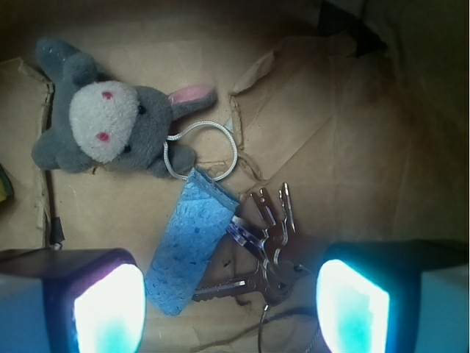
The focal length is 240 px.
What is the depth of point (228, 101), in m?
0.128
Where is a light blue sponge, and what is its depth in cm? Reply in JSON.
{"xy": [204, 211], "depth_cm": 11.3}
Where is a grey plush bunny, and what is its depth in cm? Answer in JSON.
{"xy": [113, 123], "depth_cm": 9.1}
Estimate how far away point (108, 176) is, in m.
0.133
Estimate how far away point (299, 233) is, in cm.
13.6
